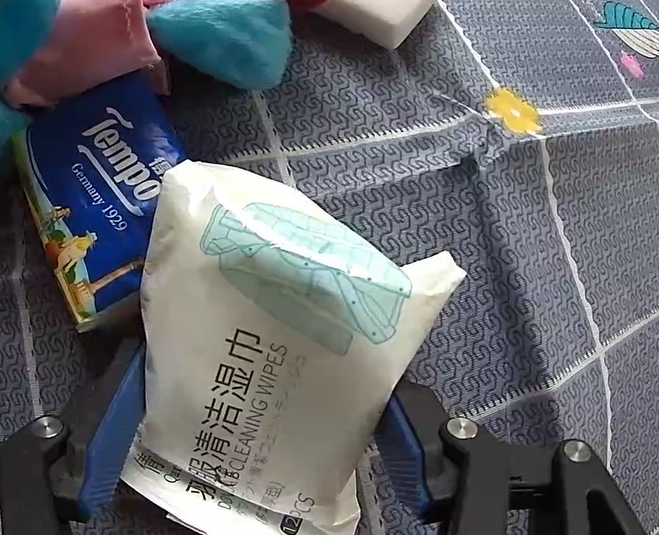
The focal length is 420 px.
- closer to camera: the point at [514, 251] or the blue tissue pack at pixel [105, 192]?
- the blue tissue pack at pixel [105, 192]
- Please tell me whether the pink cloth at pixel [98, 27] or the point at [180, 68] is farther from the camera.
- the point at [180, 68]
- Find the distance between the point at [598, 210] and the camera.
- approx. 0.155 metres
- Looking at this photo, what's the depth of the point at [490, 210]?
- approx. 0.144 metres
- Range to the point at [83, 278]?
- approx. 0.103 metres
